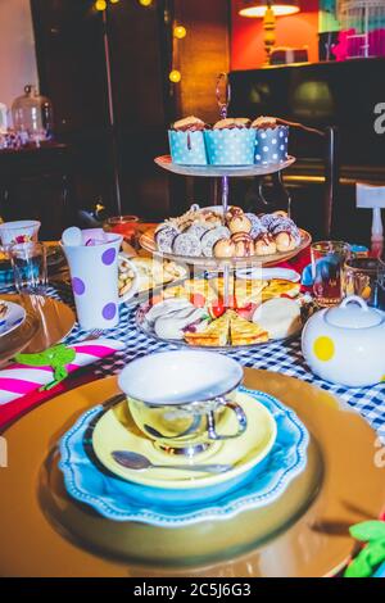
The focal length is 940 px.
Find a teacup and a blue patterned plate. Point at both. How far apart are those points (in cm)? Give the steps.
Teacup: at (184, 398), depth ≈ 83.9 cm
Blue patterned plate: at (185, 501), depth ≈ 73.9 cm
Offset in the image plane ≈ 7.1 cm
Depth offset = 83.9 - 73.9 = 10.0 cm
Total distance = √(offset in the image plane² + depth offset²) = √(7.1² + 10.0²) = 12.3 cm
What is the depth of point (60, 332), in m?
1.173
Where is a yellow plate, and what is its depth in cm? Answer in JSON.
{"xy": [218, 453], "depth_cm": 78.5}
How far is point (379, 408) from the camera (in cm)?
94.3
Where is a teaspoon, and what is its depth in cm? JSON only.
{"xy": [148, 465], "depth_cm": 76.9}
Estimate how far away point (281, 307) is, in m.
1.178
